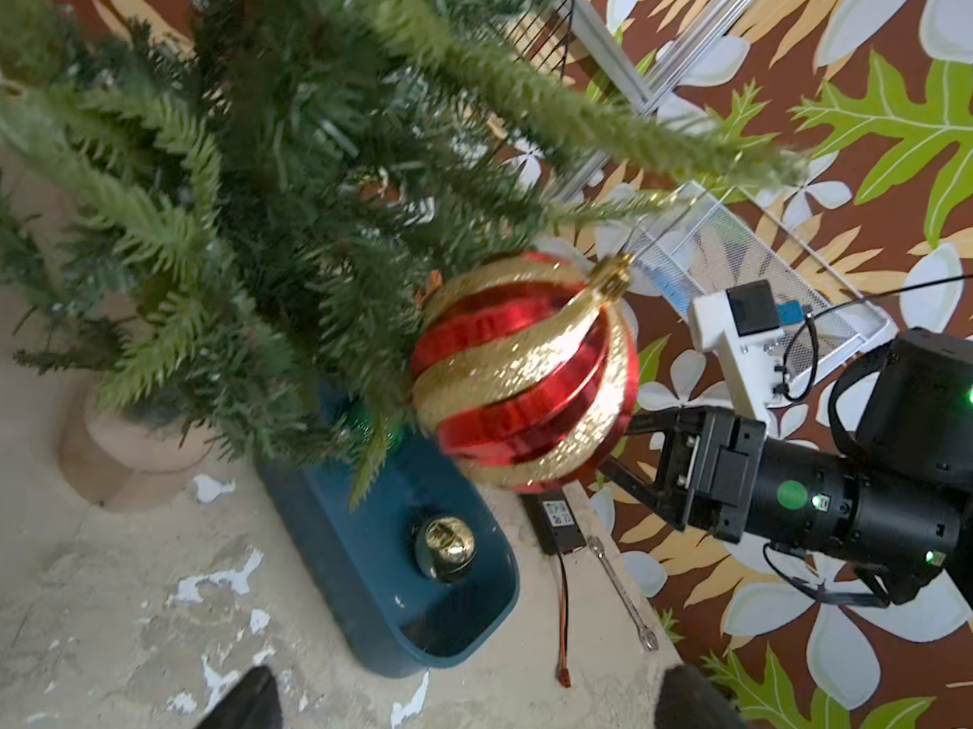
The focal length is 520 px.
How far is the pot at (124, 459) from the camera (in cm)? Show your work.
Physical size: about 5.6 cm
Edges: (101, 506), (139, 423)
Size in the image = sqrt((139 - 101)^2 + (506 - 423)^2) = 91 px
Distance from the camera = focal length * physical size / size in the image = 520 * 5.6 / 91 = 32.0 cm
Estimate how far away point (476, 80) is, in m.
0.147
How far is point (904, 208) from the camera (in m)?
0.613
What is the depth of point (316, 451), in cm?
21.2
